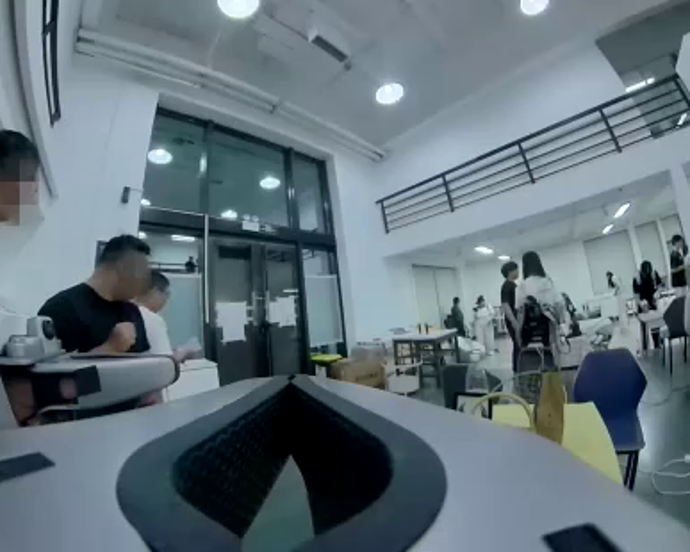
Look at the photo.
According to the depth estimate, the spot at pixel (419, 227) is 5.09 m from the camera.
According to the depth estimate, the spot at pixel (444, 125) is 4.87 m from the camera.
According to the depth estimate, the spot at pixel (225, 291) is 3.41 m from the camera.
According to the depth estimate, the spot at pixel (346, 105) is 4.86 m from the camera.
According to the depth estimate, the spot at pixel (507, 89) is 4.01 m from the camera.
